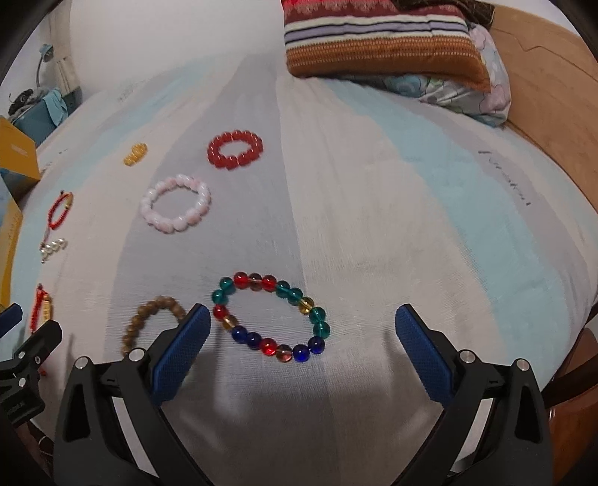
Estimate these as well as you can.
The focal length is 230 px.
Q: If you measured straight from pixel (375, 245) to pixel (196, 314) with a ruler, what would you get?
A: around 129 mm
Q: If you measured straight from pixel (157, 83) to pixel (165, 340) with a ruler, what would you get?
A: around 1056 mm
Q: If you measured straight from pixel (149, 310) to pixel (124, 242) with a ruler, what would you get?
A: around 78 mm
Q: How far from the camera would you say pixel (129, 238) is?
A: around 157 mm
